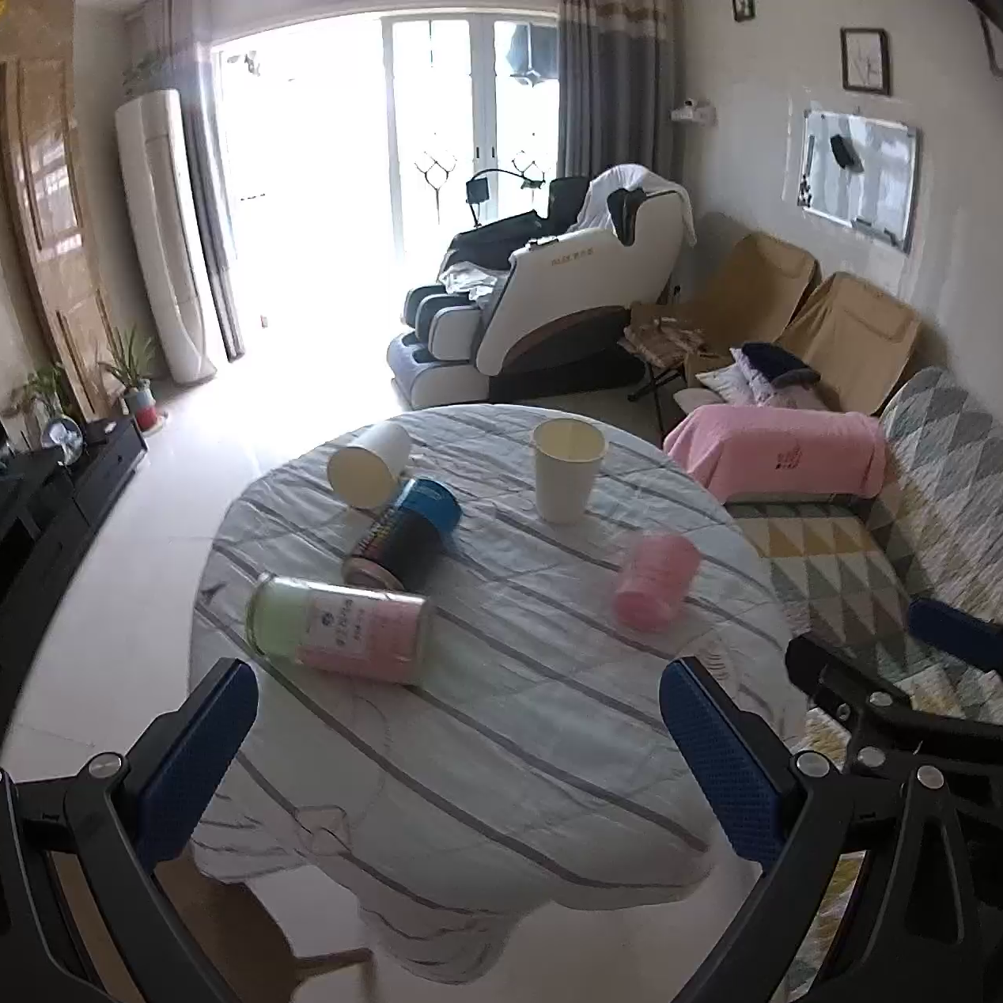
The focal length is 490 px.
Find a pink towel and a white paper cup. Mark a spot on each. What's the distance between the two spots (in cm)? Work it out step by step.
Pink towel: at (736, 452), depth ≈ 88.3 cm
White paper cup: at (577, 440), depth ≈ 46.5 cm
Offset in the image plane ≈ 46.6 cm
Depth offset = 88.3 - 46.5 = 41.8 cm
Distance = √(offset in the image plane² + depth offset²) = √(46.6² + 41.8²) = 62.6 cm
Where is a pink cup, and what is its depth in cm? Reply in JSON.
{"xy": [661, 569], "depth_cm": 35.9}
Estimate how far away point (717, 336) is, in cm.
174.9
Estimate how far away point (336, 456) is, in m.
0.47
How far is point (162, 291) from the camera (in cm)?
205.1
